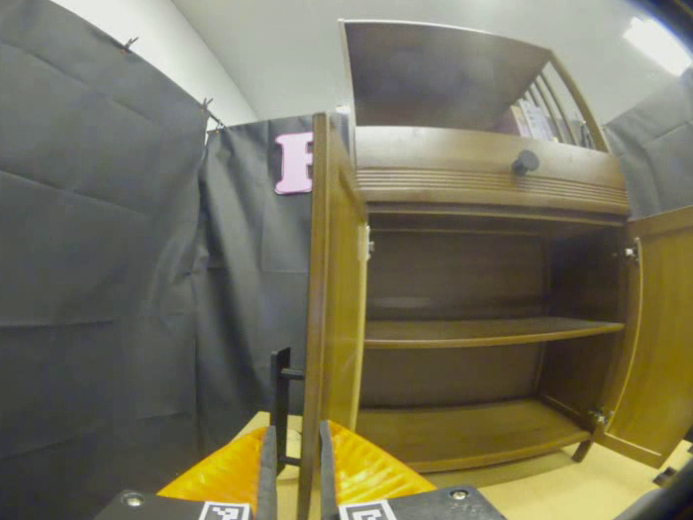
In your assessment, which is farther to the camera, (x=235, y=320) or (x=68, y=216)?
(x=235, y=320)

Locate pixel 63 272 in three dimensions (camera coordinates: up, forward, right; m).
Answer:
(-0.039, 0.638, -0.795)

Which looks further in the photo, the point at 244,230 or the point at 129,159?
the point at 244,230

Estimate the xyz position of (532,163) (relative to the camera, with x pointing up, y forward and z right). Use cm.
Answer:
(19.6, 49.1, 35.2)

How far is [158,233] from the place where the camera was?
1.119m

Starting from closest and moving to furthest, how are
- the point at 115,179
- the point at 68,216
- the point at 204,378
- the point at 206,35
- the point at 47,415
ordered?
the point at 47,415 → the point at 68,216 → the point at 115,179 → the point at 204,378 → the point at 206,35

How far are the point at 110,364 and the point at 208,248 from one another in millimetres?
787

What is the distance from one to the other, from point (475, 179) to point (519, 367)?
70.9 centimetres

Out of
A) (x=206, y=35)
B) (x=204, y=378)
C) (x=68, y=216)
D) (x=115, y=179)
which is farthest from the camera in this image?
(x=206, y=35)

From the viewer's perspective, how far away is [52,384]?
1.701ft

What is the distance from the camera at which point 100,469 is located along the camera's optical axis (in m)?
0.561

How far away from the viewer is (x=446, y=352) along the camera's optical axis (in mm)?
886

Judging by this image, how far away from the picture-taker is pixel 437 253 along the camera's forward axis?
91.6cm

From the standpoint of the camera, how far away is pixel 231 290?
1347mm

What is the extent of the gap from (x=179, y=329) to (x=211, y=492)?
130.2cm

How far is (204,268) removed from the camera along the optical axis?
1.348 meters

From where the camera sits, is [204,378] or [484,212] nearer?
[484,212]

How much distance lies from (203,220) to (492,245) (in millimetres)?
1267

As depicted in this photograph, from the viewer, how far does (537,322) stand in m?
0.672

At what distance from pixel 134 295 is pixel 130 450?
2.173 feet

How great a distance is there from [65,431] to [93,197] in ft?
2.819

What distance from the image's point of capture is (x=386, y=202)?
1.782ft

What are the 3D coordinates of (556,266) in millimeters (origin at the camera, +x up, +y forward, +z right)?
(-20, 832, 663)
